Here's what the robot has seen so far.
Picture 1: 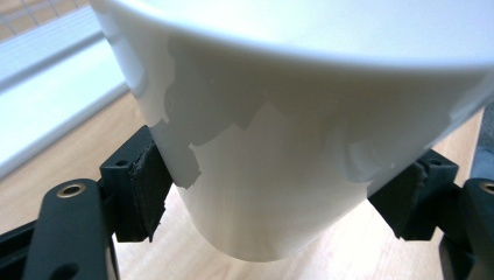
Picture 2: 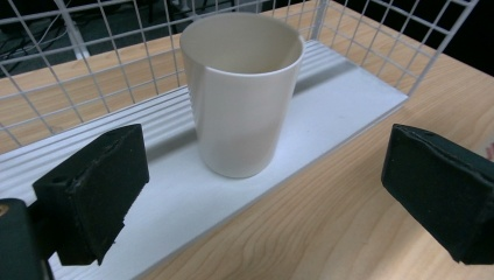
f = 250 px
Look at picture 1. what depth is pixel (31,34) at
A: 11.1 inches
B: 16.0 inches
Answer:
A: 11.1 inches
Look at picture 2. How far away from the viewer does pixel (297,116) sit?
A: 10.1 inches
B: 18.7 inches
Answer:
A: 10.1 inches
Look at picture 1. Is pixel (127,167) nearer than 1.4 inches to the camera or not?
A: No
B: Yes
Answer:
A: No
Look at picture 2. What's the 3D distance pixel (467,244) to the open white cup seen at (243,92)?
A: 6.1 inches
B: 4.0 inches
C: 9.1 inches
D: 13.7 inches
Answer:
B: 4.0 inches
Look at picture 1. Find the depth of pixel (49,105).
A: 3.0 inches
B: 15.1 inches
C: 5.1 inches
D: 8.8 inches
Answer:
D: 8.8 inches
